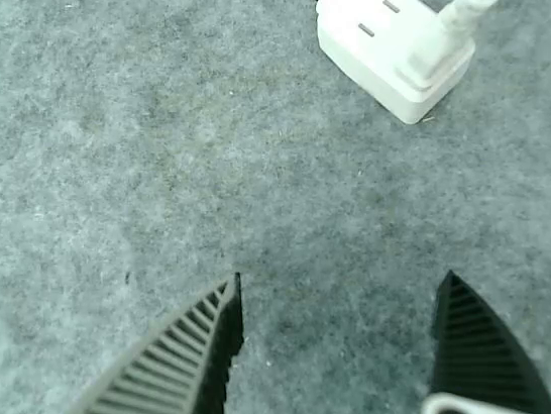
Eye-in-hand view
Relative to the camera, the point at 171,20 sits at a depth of 16.4 cm.
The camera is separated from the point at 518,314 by 13.9 cm.
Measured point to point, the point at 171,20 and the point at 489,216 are 12.7 cm apart.
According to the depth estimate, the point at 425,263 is 14.4 cm from the camera.
